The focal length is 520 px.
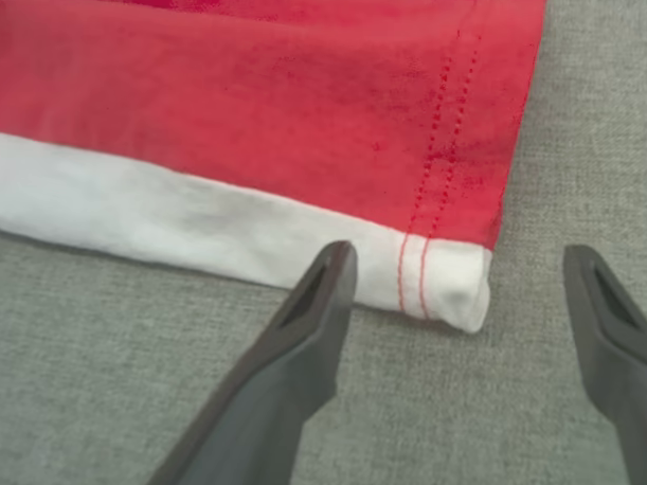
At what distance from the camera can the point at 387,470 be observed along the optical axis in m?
0.104

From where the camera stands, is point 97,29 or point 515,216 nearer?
point 515,216

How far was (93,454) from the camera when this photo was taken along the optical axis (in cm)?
12.7

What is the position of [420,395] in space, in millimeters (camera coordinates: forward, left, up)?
(107, -20, -31)

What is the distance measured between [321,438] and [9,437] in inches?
2.94

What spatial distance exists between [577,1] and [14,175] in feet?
0.548

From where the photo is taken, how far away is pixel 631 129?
118mm

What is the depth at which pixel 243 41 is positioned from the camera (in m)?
0.129

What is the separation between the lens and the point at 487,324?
0.108 m

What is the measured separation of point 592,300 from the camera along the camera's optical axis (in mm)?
81

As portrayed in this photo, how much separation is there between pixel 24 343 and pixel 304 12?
11.3 centimetres

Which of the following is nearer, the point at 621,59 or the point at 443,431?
the point at 443,431

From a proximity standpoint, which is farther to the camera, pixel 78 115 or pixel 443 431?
pixel 78 115

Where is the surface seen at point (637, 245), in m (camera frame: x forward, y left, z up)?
(0.105, -0.069, -0.001)

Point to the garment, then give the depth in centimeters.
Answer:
(185, 47), 13.4 centimeters

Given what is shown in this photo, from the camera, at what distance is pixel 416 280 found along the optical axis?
10.6 cm

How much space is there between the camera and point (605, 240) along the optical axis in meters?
0.107
